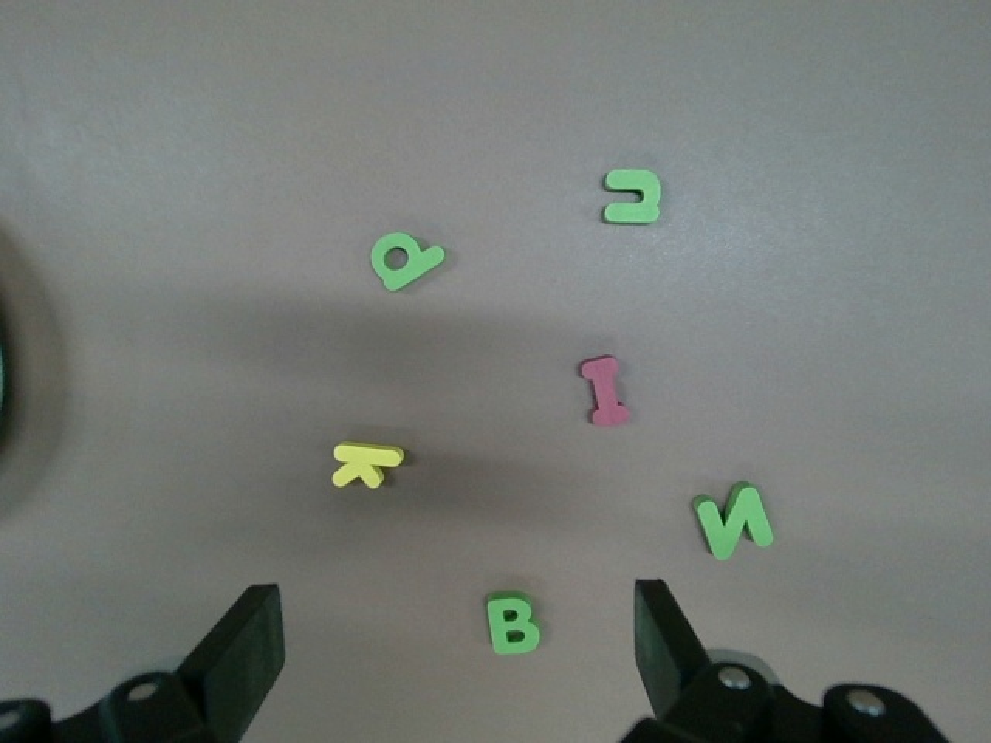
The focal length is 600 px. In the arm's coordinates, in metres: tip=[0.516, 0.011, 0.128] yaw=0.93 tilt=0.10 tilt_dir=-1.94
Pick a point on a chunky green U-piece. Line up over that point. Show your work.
Chunky green U-piece: pixel (641, 181)
Where the gripper would land: (500, 455)
Offset right in the image ≈ 0.065 m
Offset up in the image ≈ 0.128 m
Image right, in the arm's axes = (cos(yaw), sin(yaw)) = (cos(0.93), sin(0.93)) = (0.598, 0.802)
Image up, in the arm's axes = (-sin(yaw), cos(yaw)) = (-0.802, 0.598)
Move = offset right × image right + offset up × image up = 0.065 × (0.598, 0.802) + 0.128 × (-0.802, 0.598) = (-0.064, 0.129) m
Target = tip + move = (0.516, 0.011) + (-0.064, 0.129) = (0.452, 0.140) m
Distance to move = √((-0.064)² + 0.129²) = 0.144 m
Lined up before moving (within 0.02 m)? 0.144 ≥ 0.02, so no
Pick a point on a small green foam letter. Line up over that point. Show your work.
Small green foam letter: pixel (745, 506)
Where the gripper would land: (500, 455)
Offset right in the image ≈ 0.118 m
Offset up in the image ≈ -0.022 m
Image right, in the arm's axes = (cos(yaw), sin(yaw)) = (cos(0.93), sin(0.93)) = (0.598, 0.802)
Image up, in the arm's axes = (-sin(yaw), cos(yaw)) = (-0.802, 0.598)
Move = offset right × image right + offset up × image up = 0.118 × (0.598, 0.802) + (-0.022) × (-0.802, 0.598) = (0.088, 0.081) m
Target = tip + move = (0.516, 0.011) + (0.088, 0.081) = (0.604, 0.092) m
Distance to move = √(0.088² + 0.081²) = 0.120 m
Lined up before moving (within 0.02 m)? 0.120 ≥ 0.02, so no
